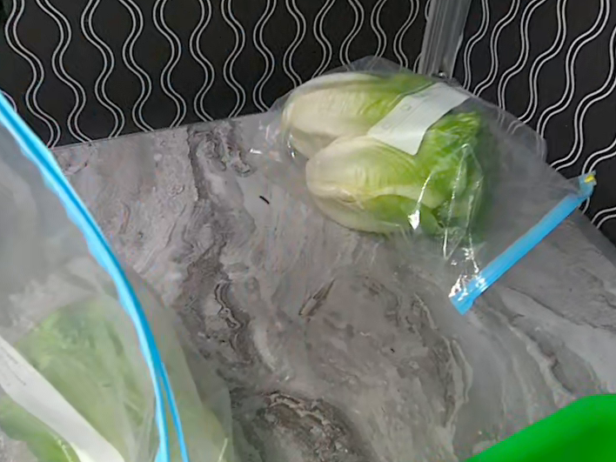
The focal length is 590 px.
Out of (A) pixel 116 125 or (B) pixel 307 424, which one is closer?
(B) pixel 307 424

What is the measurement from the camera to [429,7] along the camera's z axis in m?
0.849

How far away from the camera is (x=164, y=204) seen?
613 mm

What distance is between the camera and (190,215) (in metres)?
0.604

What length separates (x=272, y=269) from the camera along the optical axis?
56.0 centimetres

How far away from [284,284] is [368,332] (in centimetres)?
8.9

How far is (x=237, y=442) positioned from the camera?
17.10 inches

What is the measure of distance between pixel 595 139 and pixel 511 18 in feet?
0.612

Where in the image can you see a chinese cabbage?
(81, 380)

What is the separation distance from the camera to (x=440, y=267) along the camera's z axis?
0.578 metres

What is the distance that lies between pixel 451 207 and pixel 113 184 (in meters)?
0.358

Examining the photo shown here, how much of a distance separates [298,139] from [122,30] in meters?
0.259

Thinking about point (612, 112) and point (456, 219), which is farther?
point (612, 112)

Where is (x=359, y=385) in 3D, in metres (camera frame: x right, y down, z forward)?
(0.040, 0.120, 0.479)

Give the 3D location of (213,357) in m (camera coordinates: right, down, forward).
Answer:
(-0.083, 0.101, 0.486)

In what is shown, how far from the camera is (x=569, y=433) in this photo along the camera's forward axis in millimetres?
364

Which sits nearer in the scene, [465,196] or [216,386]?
[216,386]

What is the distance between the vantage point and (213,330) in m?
0.507
